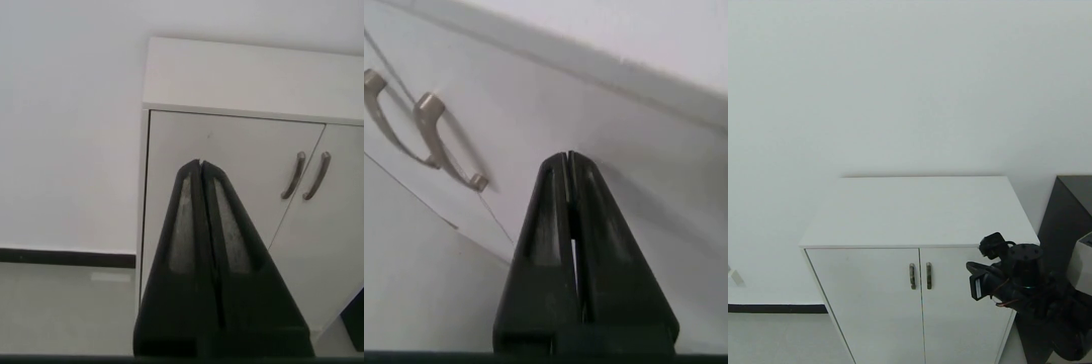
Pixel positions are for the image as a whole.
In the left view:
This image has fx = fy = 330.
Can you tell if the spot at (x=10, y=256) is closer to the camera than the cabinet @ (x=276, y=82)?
No.
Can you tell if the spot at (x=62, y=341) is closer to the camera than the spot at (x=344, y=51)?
No.
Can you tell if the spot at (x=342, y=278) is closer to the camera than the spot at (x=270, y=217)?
No.
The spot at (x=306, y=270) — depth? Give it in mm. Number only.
608
